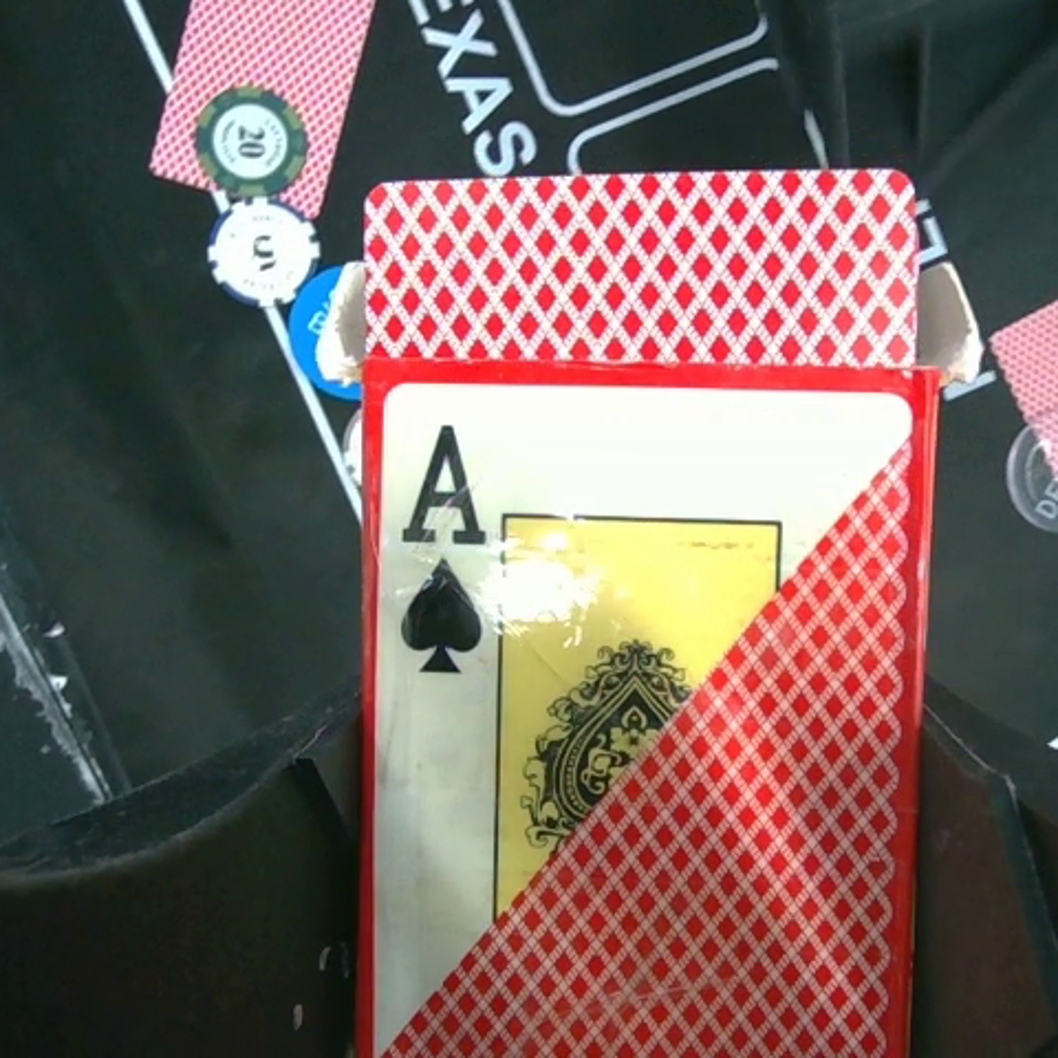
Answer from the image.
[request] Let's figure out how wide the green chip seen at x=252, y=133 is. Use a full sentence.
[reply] A grasp on the green chip seen at x=252, y=133 requires a jaw opening of about 4.0 cm.
